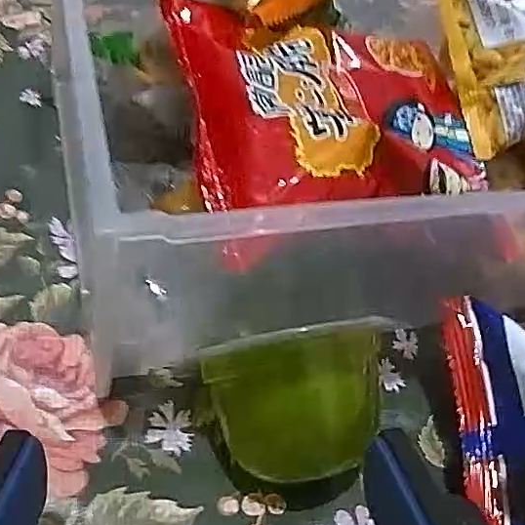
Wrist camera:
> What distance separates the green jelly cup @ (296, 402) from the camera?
14.9 cm
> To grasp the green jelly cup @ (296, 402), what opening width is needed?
4.4 cm
